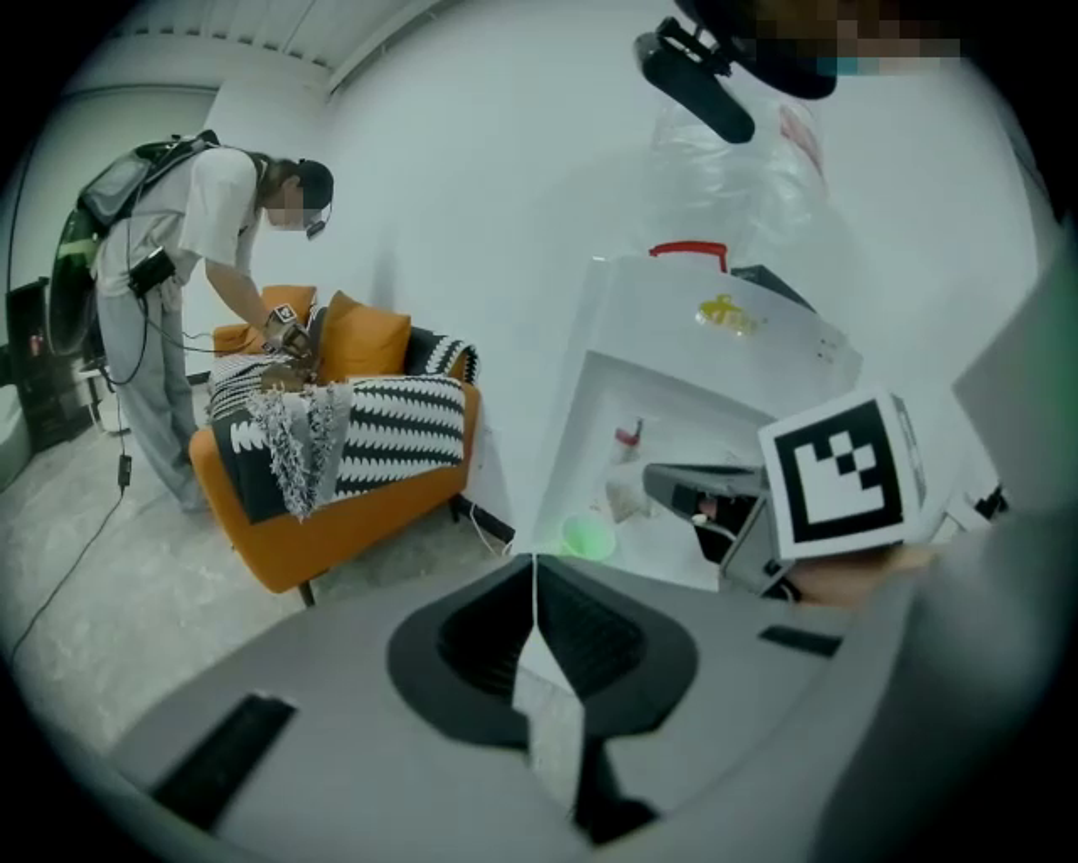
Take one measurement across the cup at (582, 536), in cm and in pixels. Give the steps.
Physical size ≈ 7.1 cm
Endpoints: (561, 536), (615, 536)
Size in the image = 615 − 561 = 54 px
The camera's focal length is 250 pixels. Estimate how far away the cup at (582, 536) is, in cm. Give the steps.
Depth = focal length × physical size / size in the image = 250 × 7.1 / 54 = 32.9 cm
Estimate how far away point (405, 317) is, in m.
0.652
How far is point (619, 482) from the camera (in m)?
0.250
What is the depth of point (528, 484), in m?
0.766
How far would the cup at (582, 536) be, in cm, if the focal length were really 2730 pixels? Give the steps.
Depth = focal length × physical size / size in the image = 2730 × 7.1 / 54 = 358.9 cm
